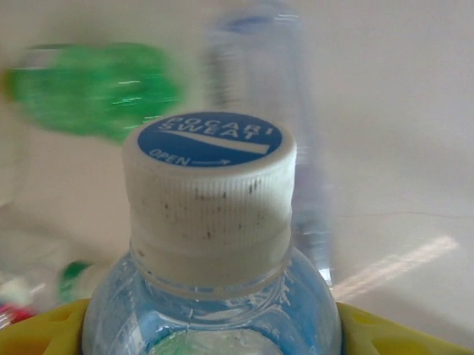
Of the Pocari bottle at pixel (214, 312) or the green plastic bottle at pixel (73, 88), which would a left-moving sweep hit last? -> the green plastic bottle
If both were identical tools, which would look smaller to this wrist camera, the green plastic bottle at pixel (73, 88) or the cap at pixel (211, 174)? -> the green plastic bottle
If the Pocari bottle at pixel (214, 312) should be pushed toward the green plastic bottle at pixel (73, 88), do the fingers go on its left or right side in the camera image? -> right
Reading the image from its top edge downward, does the Pocari bottle at pixel (214, 312) come before the green plastic bottle at pixel (73, 88)? -> no
